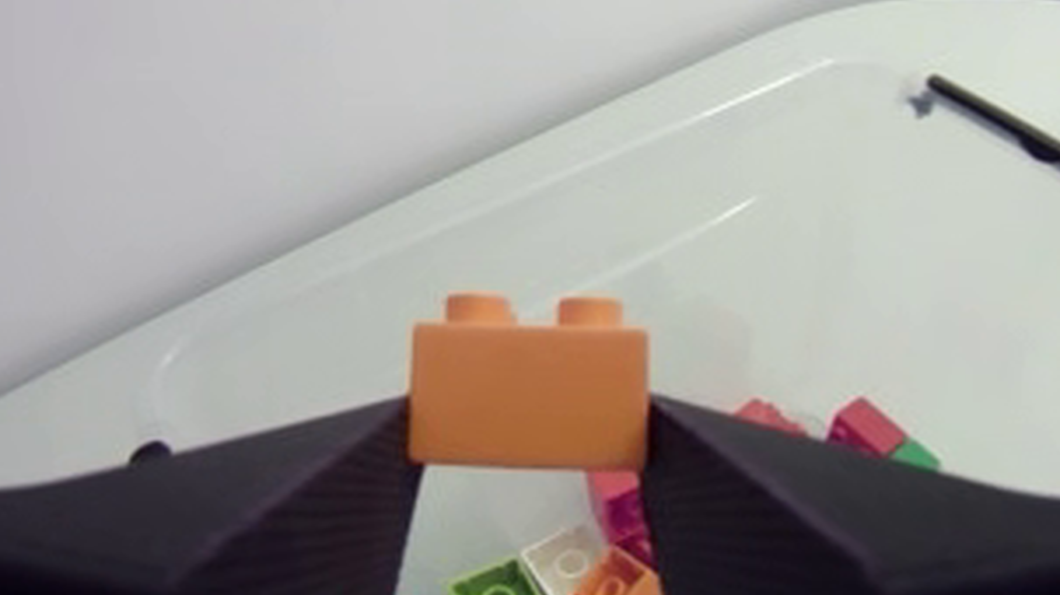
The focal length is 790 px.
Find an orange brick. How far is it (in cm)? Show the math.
Pixel: (533, 400)
Edge pixels: (410, 378), (644, 385)
Size in pixels = sqrt((644 - 410)**2 + (385 - 378)**2) = 234 px
True size ~ 2.9 cm
Depth = focal length * true size / size in pixels = 790 * 2.9 / 234 = 9.8 cm
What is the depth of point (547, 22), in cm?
57.7
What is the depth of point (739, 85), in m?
0.62
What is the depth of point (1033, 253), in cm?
23.0
